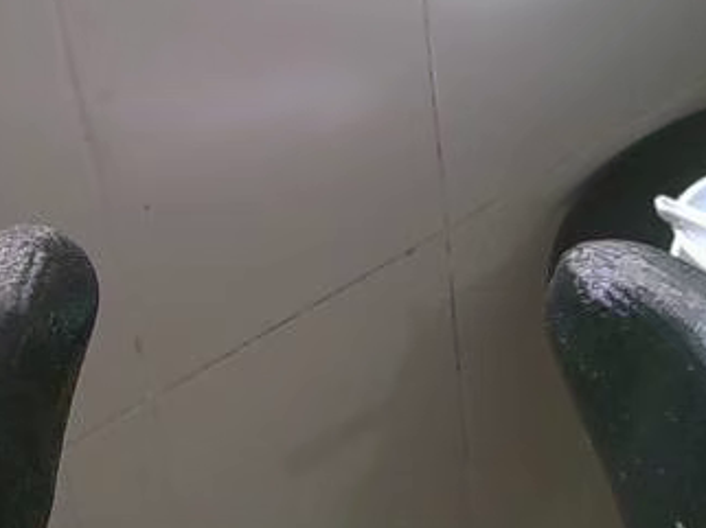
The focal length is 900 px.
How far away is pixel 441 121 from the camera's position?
0.476 m

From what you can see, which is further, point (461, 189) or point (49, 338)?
point (461, 189)

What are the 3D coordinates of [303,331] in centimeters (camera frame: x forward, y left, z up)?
(44.3, 2.5, -3.3)

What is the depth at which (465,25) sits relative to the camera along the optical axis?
18.41 inches

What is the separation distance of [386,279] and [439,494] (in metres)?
0.161

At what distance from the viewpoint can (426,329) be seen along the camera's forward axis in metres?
0.514

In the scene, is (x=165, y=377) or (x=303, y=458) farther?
(x=303, y=458)

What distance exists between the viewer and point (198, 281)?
15.22 inches

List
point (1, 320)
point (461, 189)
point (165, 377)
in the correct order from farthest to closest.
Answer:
point (461, 189) > point (165, 377) > point (1, 320)

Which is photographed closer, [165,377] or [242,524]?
[165,377]

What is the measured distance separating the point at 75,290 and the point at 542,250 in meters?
0.506

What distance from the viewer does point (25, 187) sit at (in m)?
0.314

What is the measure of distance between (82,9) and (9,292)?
10.12 inches

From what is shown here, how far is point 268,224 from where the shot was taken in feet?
1.338

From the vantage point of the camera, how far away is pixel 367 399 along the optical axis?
0.494m

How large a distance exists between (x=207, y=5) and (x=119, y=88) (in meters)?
0.052

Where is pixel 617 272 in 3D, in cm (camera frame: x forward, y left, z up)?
(9.3, -2.6, -0.1)

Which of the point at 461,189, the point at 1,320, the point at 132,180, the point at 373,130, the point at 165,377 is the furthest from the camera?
the point at 461,189

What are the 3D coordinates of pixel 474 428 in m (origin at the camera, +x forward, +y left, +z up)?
(0.574, -0.074, -0.101)

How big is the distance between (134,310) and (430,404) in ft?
0.740

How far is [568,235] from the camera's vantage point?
1.691ft

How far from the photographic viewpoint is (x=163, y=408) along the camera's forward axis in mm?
392

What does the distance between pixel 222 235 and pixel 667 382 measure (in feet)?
1.050
